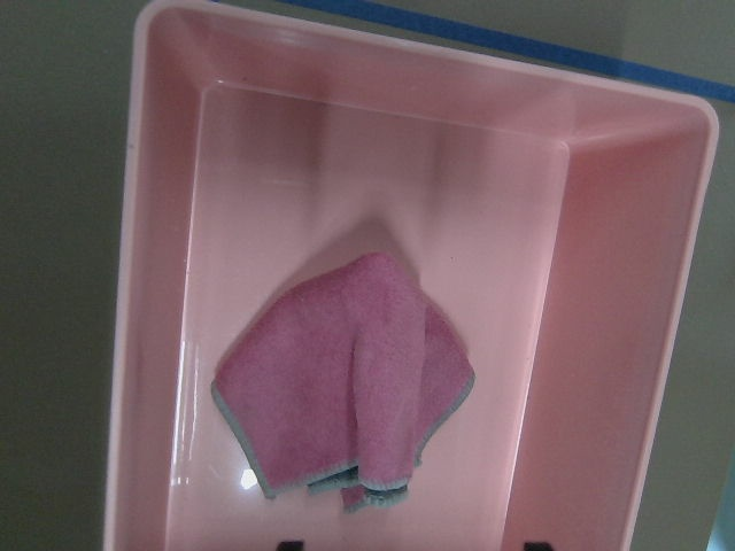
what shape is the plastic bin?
rectangular with rounded corners

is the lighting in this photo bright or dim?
dim

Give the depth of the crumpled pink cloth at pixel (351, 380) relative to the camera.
29.4 cm.

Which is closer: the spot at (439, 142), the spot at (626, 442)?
The spot at (626, 442).

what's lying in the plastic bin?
cloth

